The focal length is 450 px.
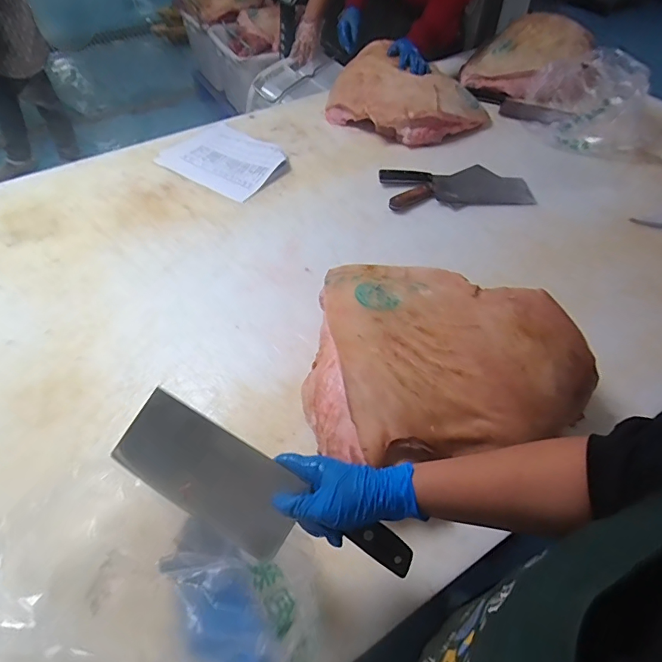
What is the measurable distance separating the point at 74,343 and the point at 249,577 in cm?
58.2

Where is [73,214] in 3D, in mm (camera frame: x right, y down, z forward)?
(-591, -268, 1044)

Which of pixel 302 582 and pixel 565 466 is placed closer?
pixel 565 466

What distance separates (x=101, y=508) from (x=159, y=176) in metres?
0.87

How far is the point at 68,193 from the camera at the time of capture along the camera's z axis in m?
1.09

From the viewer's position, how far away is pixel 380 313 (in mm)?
673

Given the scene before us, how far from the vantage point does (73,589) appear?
0.50 meters

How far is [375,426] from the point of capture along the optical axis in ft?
1.83

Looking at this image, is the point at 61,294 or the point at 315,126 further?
the point at 315,126

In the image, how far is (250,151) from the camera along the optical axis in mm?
1205

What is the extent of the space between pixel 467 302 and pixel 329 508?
37.5cm

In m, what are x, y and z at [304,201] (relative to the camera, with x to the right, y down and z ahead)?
(-0.062, -0.301, 1.056)

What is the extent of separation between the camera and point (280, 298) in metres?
0.86

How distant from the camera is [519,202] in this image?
3.513ft

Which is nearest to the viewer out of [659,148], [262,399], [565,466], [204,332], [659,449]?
[659,449]

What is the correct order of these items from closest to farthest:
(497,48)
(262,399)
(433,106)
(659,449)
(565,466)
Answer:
1. (659,449)
2. (565,466)
3. (262,399)
4. (433,106)
5. (497,48)

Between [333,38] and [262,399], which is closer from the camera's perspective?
[262,399]

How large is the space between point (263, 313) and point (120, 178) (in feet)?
2.08

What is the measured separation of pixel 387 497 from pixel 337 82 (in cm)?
127.0

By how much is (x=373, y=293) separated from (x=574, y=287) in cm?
49.2

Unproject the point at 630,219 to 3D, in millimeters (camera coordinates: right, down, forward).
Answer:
(712, -266, 1080)

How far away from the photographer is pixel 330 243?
0.98 metres

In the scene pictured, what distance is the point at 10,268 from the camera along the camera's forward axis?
926 millimetres
